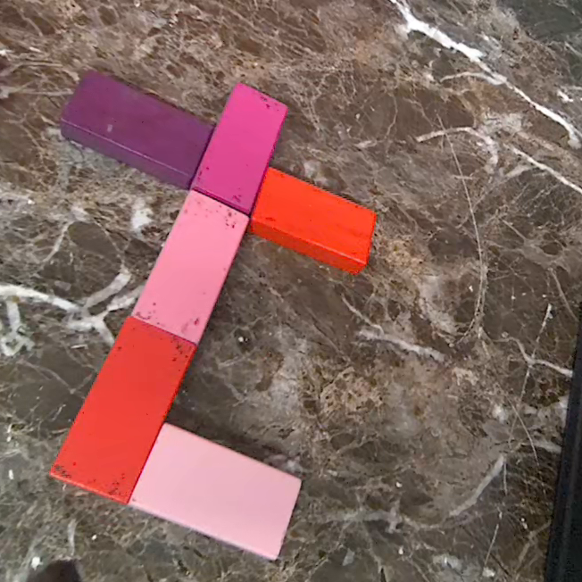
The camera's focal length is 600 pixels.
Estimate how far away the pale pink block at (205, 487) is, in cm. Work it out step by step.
Physical size ≈ 6.0 cm
Opposite edges: (145, 463), (289, 520)
Apparent size = √((289 − 145)² + (520 − 463)²) = 155 px
Distance from the camera = focal length × physical size / apparent size = 600 × 6.0 / 155 = 23.2 cm
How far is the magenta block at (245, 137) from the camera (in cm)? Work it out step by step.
Physical size ≈ 5.9 cm
Opposite edges: (220, 201), (262, 94)
Apparent size = √((262 − 220)² + (201 − 94)²) = 115 px
Distance from the camera = focal length × physical size / apparent size = 600 × 5.9 / 115 = 30.8 cm
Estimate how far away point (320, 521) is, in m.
0.262
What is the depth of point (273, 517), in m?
0.241
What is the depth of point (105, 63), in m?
0.293
